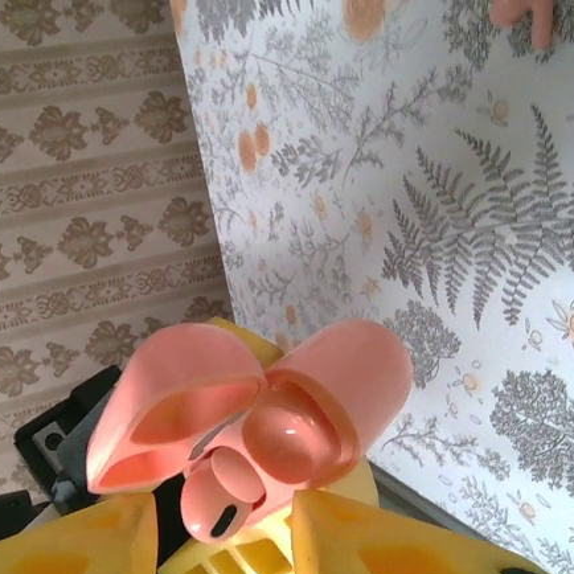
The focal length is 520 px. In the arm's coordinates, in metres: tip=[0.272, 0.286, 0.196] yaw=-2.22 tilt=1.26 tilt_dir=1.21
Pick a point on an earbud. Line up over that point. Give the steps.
Earbud: pixel (221, 496)
Where the gripper would land: (277, 496)
Error right in the picture ≈ -0.007 m
Error up in the picture ≈ -0.007 m
Picture right, in the arm's axes = (cos(yaw), sin(yaw)) = (cos(-2.22), sin(-2.22)) = (-0.605, -0.797)
Picture up, in the arm's axes = (-sin(yaw), cos(yaw)) = (0.797, -0.605)
Move = error right · picture right + error up · picture up = -0.007 · (-0.605, -0.797) + (-0.007) · (0.797, -0.605) = (-0.001, 0.010) m
Target = tip + move = (0.272, 0.286) + (-0.001, 0.010) = (0.271, 0.296) m
Length of the move = √((-0.001)² + 0.010²) = 0.010 m
Already lined up (within 0.02 m)? 0.010 < 0.02, so yes
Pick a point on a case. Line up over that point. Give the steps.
Case: pixel (340, 384)
Where the gripper would land: (277, 496)
Error right in the picture ≈ 0.000 m
Error up in the picture ≈ 0.029 m
Picture right, in the arm's axes = (cos(yaw), sin(yaw)) = (cos(-2.22), sin(-2.22)) = (-0.605, -0.797)
Picture up, in the arm's axes = (-sin(yaw), cos(yaw)) = (0.797, -0.605)
Move = error right · picture right + error up · picture up = 0.000 · (-0.605, -0.797) + 0.029 · (0.797, -0.605) = (0.023, -0.018) m
Target = tip + move = (0.272, 0.286) + (0.023, -0.018) = (0.295, 0.268) m
Length of the move = √(0.023² + (-0.018)²) = 0.029 m
Already lined up (within 0.02 m)? 0.029 ≥ 0.02, so no
